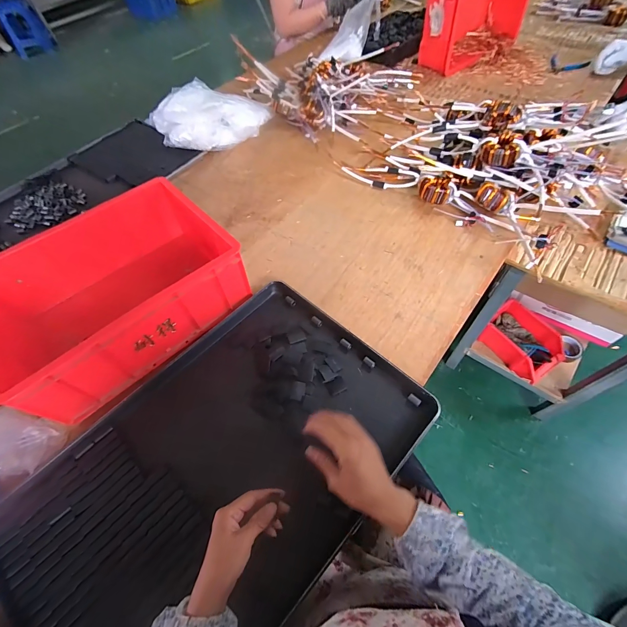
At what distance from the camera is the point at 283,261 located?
0.727 metres

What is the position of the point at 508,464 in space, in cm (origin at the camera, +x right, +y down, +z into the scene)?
(69.9, 54.2, 114.1)

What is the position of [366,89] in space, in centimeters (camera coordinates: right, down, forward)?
(16.8, -71.2, 100.9)

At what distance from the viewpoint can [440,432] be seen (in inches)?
46.60

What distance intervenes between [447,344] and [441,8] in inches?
46.08

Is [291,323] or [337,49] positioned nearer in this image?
[291,323]

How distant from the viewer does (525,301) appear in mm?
1153

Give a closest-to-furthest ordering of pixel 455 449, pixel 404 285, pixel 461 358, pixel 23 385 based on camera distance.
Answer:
pixel 23 385
pixel 404 285
pixel 455 449
pixel 461 358

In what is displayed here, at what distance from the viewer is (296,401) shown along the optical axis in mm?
531

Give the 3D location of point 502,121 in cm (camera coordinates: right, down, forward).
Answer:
(43.7, -44.4, 73.4)

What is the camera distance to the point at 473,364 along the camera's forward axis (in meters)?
1.326

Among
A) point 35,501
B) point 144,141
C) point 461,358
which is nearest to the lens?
point 35,501

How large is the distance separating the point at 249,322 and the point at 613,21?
6.191ft

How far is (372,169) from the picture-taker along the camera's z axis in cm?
85.7

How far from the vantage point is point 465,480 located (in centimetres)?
109.9

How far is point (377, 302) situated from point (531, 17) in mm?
1705

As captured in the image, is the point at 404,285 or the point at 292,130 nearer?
the point at 404,285

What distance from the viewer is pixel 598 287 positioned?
70.1 centimetres

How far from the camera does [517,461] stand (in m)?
1.140

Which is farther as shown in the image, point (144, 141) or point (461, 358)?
point (461, 358)

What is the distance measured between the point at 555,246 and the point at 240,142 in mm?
930

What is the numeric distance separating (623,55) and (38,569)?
189.4 centimetres

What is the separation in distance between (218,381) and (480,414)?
3.615 feet
